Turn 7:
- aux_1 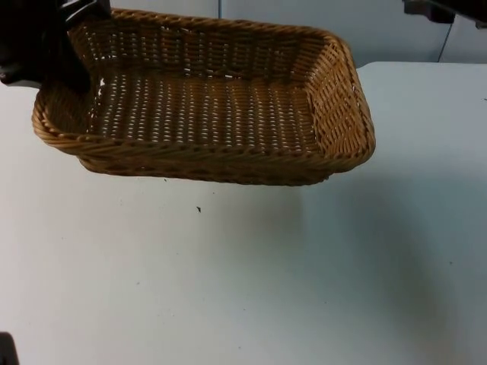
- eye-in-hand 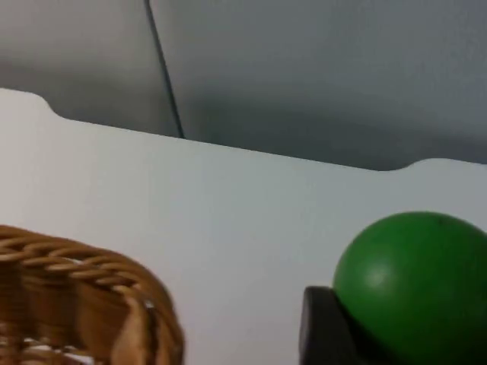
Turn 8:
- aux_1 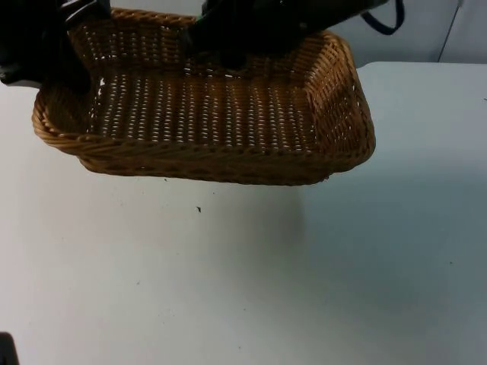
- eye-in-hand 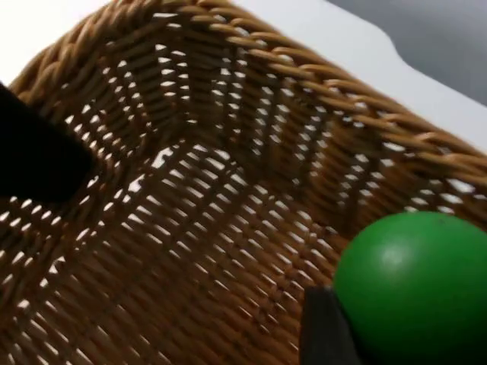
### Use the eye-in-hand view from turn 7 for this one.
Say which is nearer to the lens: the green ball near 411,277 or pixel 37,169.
The green ball near 411,277

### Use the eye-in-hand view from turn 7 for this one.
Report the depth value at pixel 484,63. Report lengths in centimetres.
38.4 cm

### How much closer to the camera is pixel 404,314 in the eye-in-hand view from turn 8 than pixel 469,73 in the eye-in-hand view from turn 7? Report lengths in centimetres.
28.7 cm

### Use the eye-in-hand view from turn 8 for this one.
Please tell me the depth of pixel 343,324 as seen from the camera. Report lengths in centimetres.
9.8 cm

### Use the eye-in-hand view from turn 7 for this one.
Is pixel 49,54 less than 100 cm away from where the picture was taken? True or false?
True

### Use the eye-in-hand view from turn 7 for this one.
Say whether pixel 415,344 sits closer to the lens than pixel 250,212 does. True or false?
True

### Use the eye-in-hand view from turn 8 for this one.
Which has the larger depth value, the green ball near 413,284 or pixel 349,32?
Pixel 349,32

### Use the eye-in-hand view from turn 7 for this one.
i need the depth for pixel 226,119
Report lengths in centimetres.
51.3 cm

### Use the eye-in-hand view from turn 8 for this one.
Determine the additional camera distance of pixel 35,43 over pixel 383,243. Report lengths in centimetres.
32.9 cm

